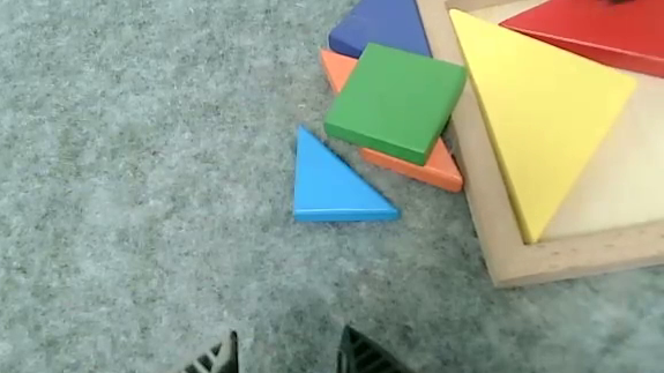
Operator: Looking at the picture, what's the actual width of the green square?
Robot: 3.4 centimetres.
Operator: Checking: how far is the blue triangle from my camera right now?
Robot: 16.3 centimetres.
